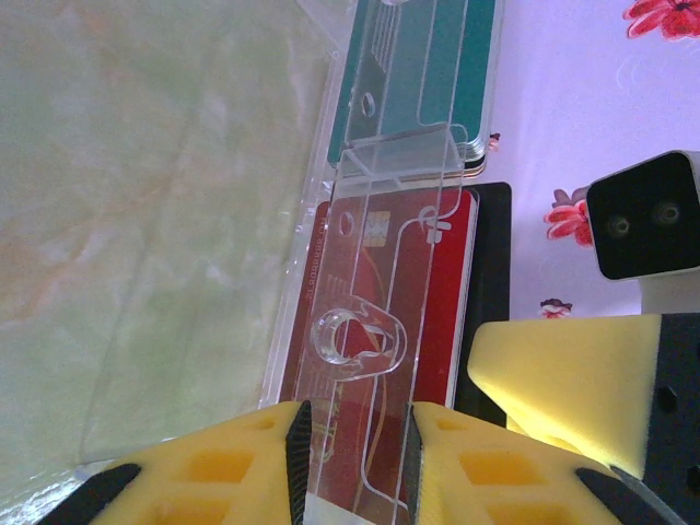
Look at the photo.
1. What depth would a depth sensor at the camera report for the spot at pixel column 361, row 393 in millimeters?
roughly 111 mm
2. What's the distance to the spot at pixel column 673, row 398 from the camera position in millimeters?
roughly 90 mm
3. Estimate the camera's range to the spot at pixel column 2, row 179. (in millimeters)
roughly 104 mm
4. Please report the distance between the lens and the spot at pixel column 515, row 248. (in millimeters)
roughly 650 mm
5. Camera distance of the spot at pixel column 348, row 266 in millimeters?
roughly 121 mm
